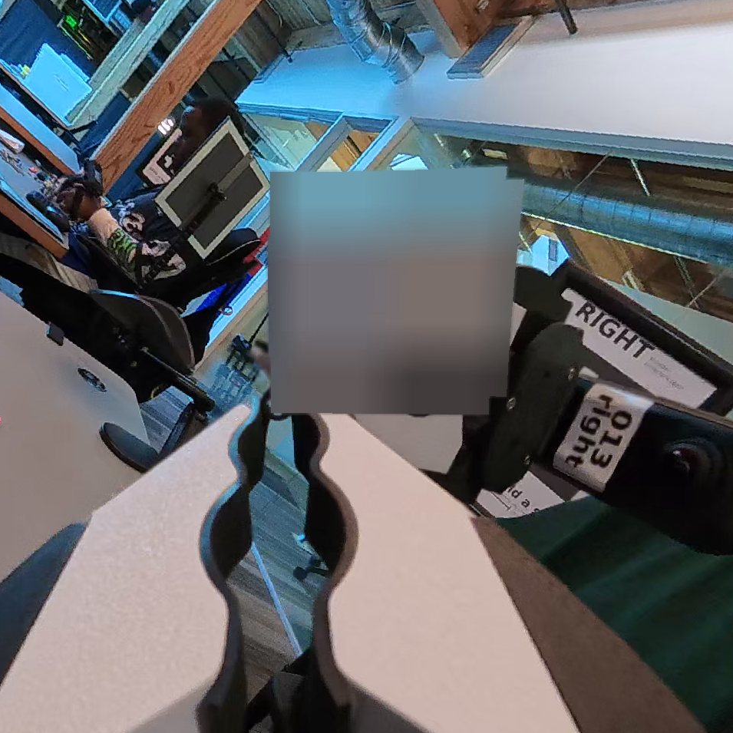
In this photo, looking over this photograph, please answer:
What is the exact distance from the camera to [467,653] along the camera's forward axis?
0.071 m

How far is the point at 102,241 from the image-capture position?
5.581 ft

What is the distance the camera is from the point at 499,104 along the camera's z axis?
154.33 inches

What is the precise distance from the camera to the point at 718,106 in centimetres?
274.7

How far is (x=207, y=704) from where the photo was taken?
0.201 ft

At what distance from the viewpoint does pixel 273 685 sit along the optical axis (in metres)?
0.414

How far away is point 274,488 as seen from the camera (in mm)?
4078

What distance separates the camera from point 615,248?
14.598ft
